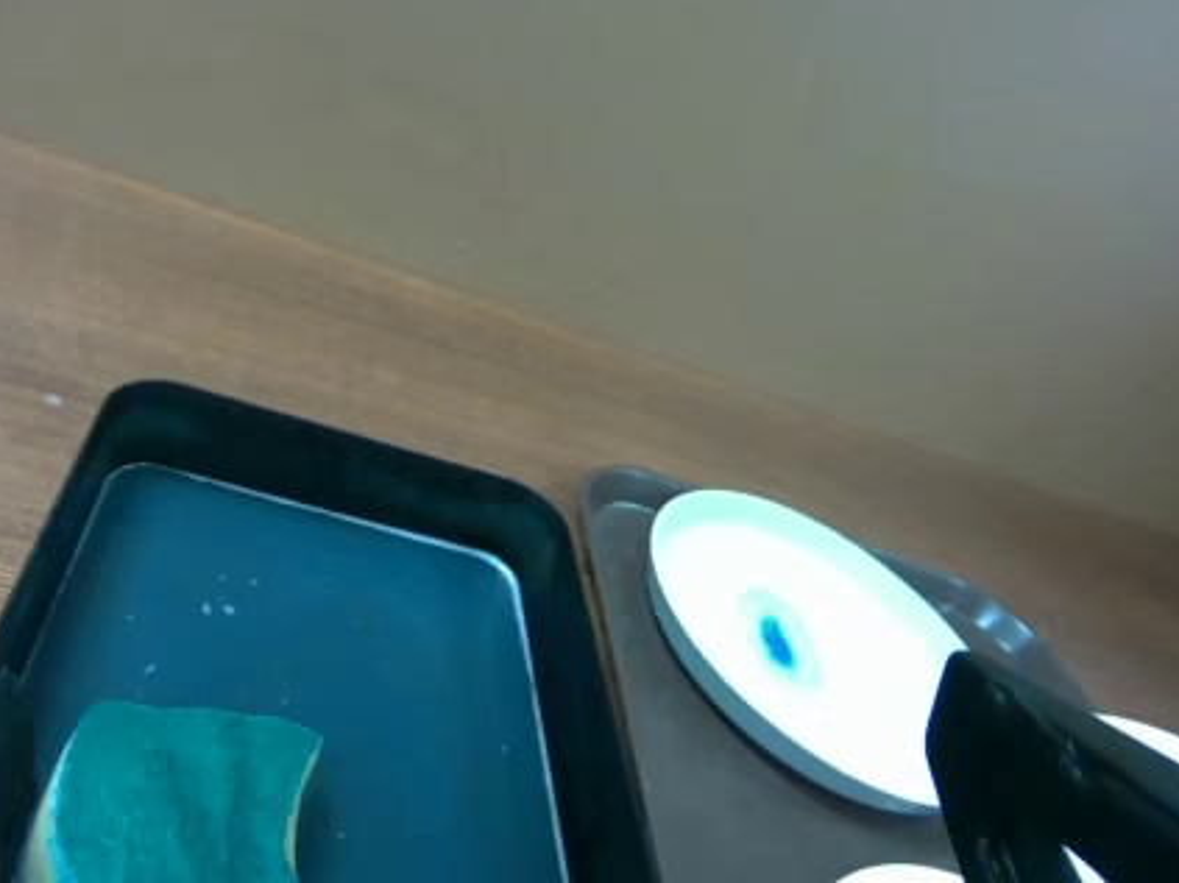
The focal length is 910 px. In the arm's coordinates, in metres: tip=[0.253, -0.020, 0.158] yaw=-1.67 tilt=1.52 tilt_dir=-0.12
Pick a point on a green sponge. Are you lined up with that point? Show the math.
Green sponge: at (171, 792)
Where the gripper would land if it went straight down: below the image
Offset right in the image ≈ -0.022 m
Offset up in the image ≈ 0.080 m
Image right, in the arm's axes = (cos(yaw), sin(yaw)) = (cos(-1.67), sin(-1.67)) = (-0.099, -0.995)
Image up, in the arm's axes = (-sin(yaw), cos(yaw)) = (0.995, -0.099)
Move = offset right · image right + offset up · image up = -0.022 · (-0.099, -0.995) + 0.080 · (0.995, -0.099) = (0.082, 0.014) m
New position = tip + move = (0.253, -0.020) + (0.082, 0.014) = (0.335, -0.006) m
Length of the move = √(0.082² + 0.014²) = 0.083 m
Lined up (within 0.02 m)? 0.083 ≥ 0.02, so no
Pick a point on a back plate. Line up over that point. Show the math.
Back plate: at (781, 639)
Where the gripper would land if it went straight down: below the image
Offset right in the image ≈ 0.231 m
Offset up in the image ≈ 0.257 m
Image right, in the arm's axes = (cos(yaw), sin(yaw)) = (cos(-1.67), sin(-1.67)) = (-0.099, -0.995)
Image up, in the arm's axes = (-sin(yaw), cos(yaw)) = (0.995, -0.099)
Move = offset right · image right + offset up · image up = 0.231 · (-0.099, -0.995) + 0.257 · (0.995, -0.099) = (0.233, -0.255) m
New position = tip + move = (0.253, -0.020) + (0.233, -0.255) = (0.486, -0.275) m
Length of the move = √(0.233² + (-0.255)²) = 0.345 m
Already lined up (within 0.02 m)? 0.345 ≥ 0.02, so no
